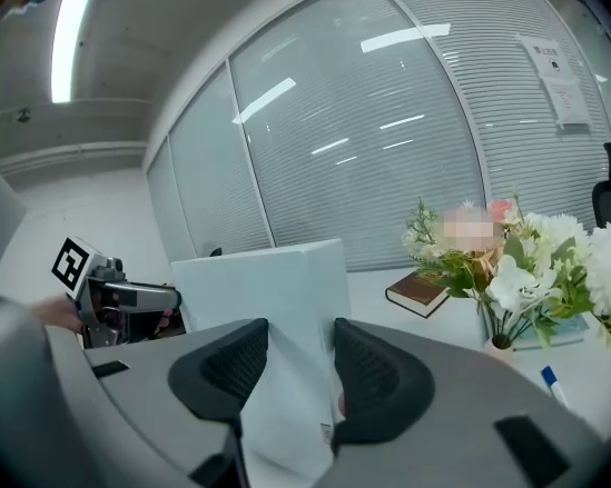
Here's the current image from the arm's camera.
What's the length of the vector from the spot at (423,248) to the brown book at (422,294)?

About 35.7 cm, straight-line.

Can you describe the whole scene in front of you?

I'm at a white table in what looks like an office, with a large white box-like object right in front of my gripper. To the right are a book, a bunch of flowers and a marker, and on the left a hand holds another gripper device with a black-and-white square marker on it. Behind the table are glass partitions with blinds, and bright strip lights shine overhead.

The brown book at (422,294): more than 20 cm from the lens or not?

Yes

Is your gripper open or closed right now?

My gripper is open, with a gap between its two black fingertips.

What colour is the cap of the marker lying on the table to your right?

Blue.

